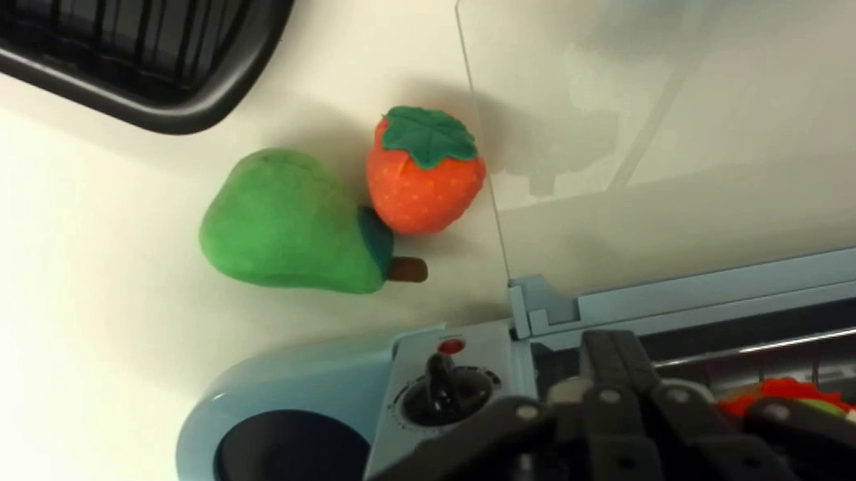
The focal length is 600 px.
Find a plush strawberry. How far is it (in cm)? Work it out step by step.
Location: (425, 165)
Edges: (426, 109), (426, 233)
Apparent size = 233 - 109 = 124 px
Actual size ≈ 5.3 cm
Depth = focal length * actual size / apparent size = 600 * 5.3 / 124 = 25.6 cm
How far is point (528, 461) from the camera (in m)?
0.118
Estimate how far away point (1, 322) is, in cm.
32.4
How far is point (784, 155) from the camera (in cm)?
29.1
